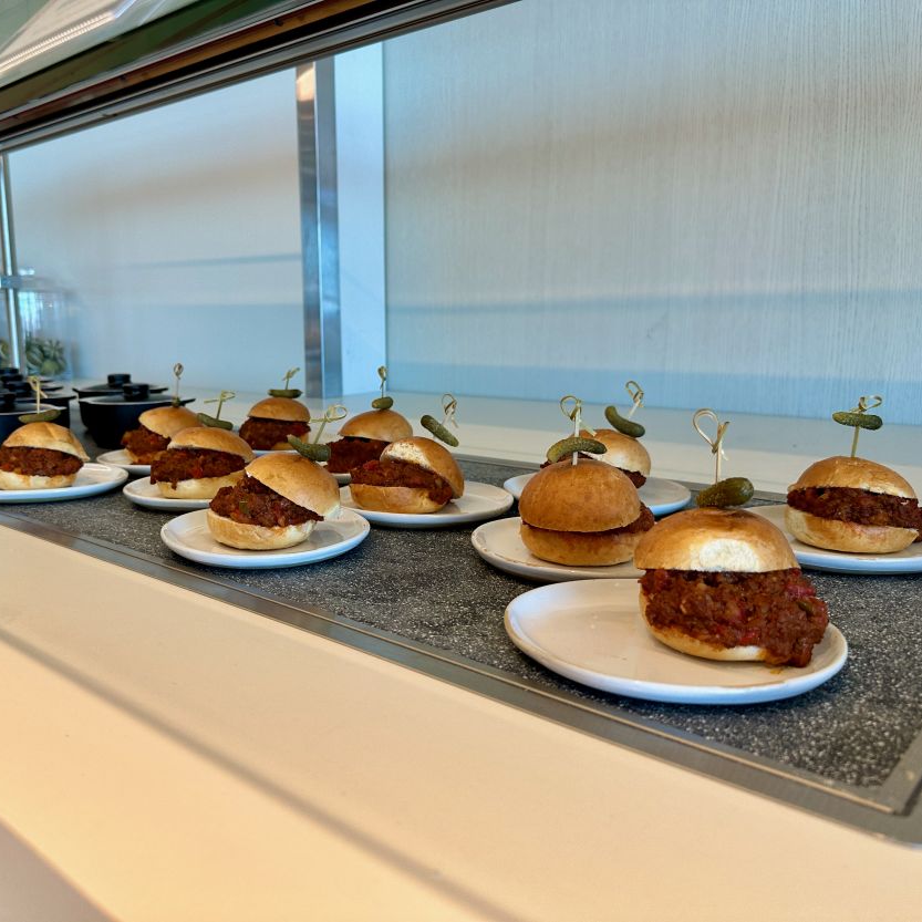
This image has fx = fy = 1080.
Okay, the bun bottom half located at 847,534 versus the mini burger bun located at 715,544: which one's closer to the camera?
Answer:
mini burger bun
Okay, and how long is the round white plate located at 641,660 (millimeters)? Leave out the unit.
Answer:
150
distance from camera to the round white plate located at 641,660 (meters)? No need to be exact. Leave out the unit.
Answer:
0.50
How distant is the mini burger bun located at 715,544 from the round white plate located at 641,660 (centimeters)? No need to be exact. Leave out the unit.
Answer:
7
